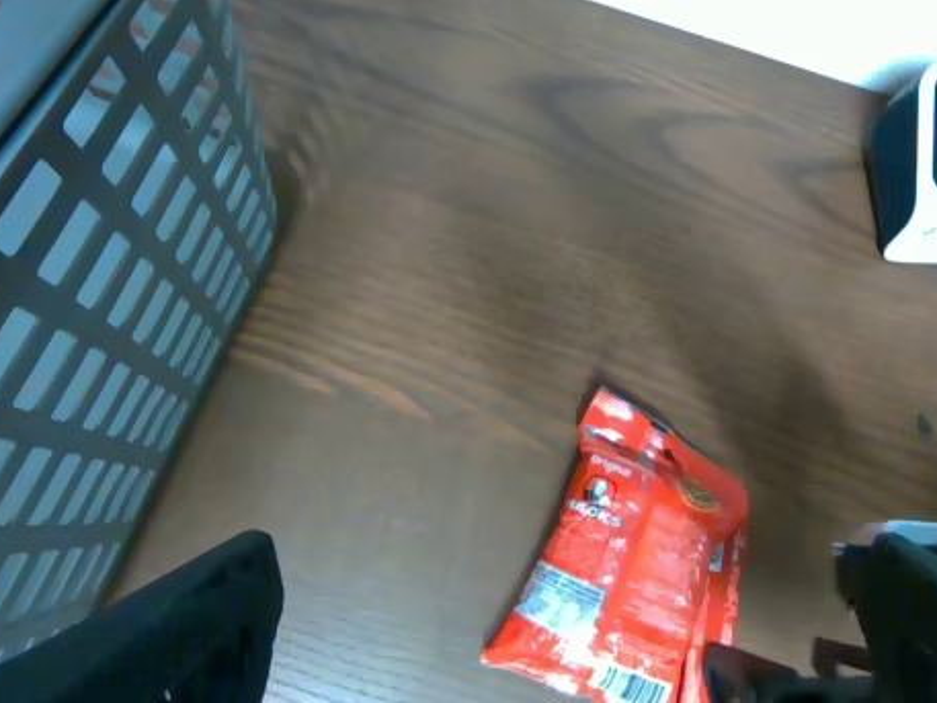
To centre the grey basket at [93, 212], which direction would be productive to pan, left or right? Left.
To move the red snack packet at [622, 611] off the picture by the shortest route, should it be slid left or right? Right.
